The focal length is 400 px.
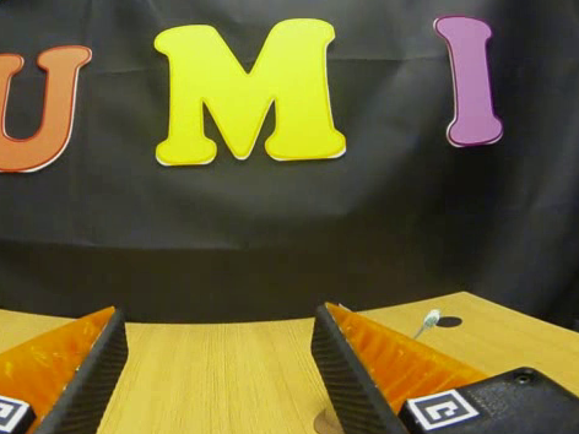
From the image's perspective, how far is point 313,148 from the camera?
0.504m

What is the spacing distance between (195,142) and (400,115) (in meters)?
0.285

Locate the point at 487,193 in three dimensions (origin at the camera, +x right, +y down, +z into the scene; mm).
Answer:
(316, -30, 568)

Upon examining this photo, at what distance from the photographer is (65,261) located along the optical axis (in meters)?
0.487

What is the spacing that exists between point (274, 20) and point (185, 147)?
23.6 cm

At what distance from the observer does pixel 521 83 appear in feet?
1.738

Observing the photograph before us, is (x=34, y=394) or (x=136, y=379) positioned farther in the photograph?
(x=136, y=379)

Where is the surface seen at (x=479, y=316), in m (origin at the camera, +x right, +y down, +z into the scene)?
(0.273, 0.170, 0.502)

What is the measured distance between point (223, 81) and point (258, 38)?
0.283ft

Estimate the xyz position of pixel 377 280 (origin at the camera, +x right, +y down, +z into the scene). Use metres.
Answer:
(0.129, 0.107, 0.560)

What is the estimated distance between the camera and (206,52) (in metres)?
0.466

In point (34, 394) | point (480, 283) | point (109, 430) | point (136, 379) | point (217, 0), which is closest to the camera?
point (34, 394)

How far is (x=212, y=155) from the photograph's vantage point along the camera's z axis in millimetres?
491

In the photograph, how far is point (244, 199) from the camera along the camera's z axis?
0.506 m

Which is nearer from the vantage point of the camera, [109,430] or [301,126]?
[109,430]

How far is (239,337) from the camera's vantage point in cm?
49.0

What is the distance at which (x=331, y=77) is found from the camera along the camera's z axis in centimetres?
49.2

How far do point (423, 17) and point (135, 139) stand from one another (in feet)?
1.544

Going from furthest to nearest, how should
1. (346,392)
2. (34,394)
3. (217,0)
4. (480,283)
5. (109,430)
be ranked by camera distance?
1. (480,283)
2. (217,0)
3. (109,430)
4. (346,392)
5. (34,394)

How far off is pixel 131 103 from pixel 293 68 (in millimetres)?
227

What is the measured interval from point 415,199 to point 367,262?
12.2cm

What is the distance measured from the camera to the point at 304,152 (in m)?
0.503

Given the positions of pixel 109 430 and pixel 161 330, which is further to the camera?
pixel 161 330
